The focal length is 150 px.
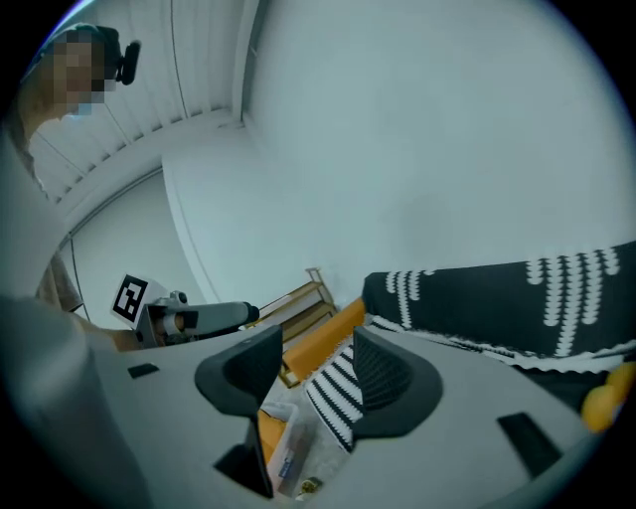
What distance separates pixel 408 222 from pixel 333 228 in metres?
0.526

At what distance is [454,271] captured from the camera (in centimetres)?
46.1

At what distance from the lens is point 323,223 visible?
1.079 metres

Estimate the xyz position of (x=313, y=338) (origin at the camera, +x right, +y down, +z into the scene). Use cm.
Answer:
(-2.3, 45.8, 73.3)

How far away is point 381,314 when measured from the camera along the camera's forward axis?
2.583 feet

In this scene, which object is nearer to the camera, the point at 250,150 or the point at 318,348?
the point at 318,348

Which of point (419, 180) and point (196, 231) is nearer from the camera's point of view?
point (419, 180)

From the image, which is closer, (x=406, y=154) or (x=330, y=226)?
(x=406, y=154)

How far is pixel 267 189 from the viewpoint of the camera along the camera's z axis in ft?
4.650

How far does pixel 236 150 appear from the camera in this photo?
1.328 meters

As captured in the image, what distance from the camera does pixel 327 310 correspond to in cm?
118.0

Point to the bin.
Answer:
(286, 448)

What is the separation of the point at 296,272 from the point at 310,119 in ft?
4.021

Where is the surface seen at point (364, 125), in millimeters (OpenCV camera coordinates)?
(201, -549, 521)

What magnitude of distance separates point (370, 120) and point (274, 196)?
115.2 cm

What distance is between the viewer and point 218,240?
1.191 m

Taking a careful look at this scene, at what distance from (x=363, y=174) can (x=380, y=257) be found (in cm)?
44.5

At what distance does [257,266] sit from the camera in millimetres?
1293
